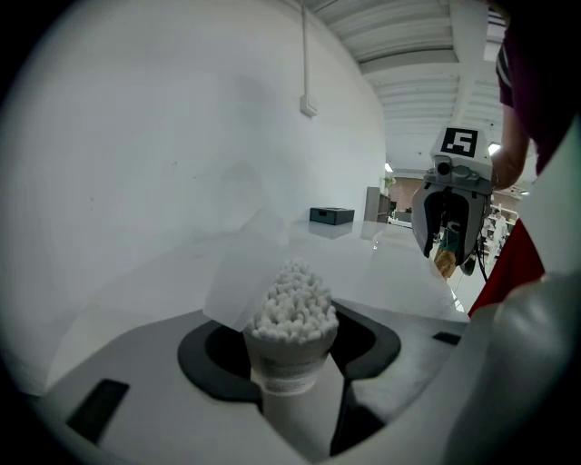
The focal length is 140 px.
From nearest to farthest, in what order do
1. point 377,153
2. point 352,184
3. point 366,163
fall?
point 352,184
point 366,163
point 377,153

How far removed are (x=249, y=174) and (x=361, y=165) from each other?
110.7cm

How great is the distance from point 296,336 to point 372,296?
161 mm

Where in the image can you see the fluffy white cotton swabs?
(293, 305)

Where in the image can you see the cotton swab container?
[291, 382]

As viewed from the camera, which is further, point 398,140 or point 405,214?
point 405,214

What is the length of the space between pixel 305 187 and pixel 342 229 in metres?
0.275

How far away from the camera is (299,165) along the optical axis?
60.3 cm

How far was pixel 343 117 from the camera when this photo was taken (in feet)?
2.561

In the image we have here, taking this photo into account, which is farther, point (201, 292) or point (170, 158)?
point (170, 158)

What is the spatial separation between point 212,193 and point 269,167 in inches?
9.32

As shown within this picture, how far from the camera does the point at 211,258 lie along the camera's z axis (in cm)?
25.6

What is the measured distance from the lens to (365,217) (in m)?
1.389

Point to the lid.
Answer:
(239, 280)

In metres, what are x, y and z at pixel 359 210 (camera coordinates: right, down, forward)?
(0.661, -0.204, 1.236)

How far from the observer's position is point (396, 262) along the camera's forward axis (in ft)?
0.864

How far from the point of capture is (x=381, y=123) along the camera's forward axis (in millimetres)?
1449

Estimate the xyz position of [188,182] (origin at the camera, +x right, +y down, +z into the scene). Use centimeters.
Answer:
(-29.2, -14.1, 32.7)

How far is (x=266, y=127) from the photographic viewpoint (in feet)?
1.471

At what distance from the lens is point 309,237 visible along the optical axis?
42.6cm
